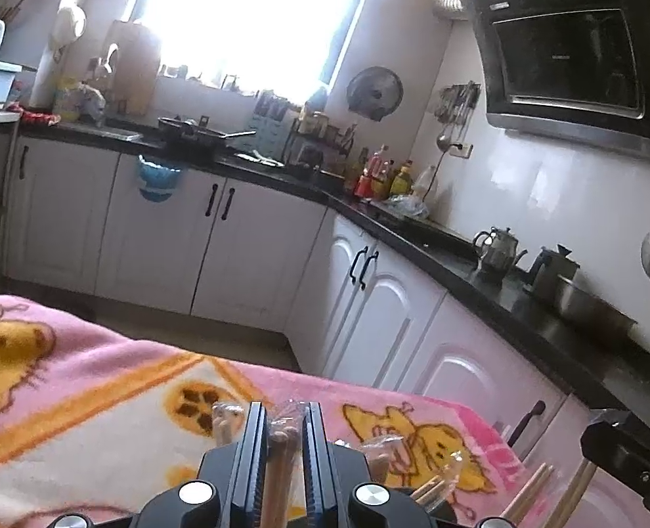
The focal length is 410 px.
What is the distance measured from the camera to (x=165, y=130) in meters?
1.42

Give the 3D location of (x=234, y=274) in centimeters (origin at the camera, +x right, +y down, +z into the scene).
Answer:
(-36.0, 4.0, 159.8)

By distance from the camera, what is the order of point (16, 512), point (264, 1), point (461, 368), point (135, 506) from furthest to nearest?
point (264, 1)
point (461, 368)
point (135, 506)
point (16, 512)

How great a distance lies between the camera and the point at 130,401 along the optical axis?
0.37 meters

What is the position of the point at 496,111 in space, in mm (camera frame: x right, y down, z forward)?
(716, -650, 1502)

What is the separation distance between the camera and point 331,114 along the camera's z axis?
6.665ft

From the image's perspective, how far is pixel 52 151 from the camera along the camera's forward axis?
1.20 metres

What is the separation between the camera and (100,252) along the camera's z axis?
4.566ft

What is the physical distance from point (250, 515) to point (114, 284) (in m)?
1.61

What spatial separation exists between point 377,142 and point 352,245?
0.99 meters

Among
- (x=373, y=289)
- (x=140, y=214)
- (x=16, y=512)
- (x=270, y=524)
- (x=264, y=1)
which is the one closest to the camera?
(x=270, y=524)

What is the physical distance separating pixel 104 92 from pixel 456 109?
1.68 m

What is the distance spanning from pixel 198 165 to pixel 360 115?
40.42 inches

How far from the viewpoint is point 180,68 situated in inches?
70.55

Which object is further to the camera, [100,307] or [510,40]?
[100,307]

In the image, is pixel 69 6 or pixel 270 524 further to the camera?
pixel 69 6

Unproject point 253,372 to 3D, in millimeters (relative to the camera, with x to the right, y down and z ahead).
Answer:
(-95, 144, 521)

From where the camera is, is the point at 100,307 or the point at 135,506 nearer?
the point at 135,506

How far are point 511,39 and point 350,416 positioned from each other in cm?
146.9

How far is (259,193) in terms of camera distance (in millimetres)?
1516

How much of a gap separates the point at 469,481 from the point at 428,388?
1.322 ft

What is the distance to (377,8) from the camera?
6.313 ft

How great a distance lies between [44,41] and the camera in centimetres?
123.3
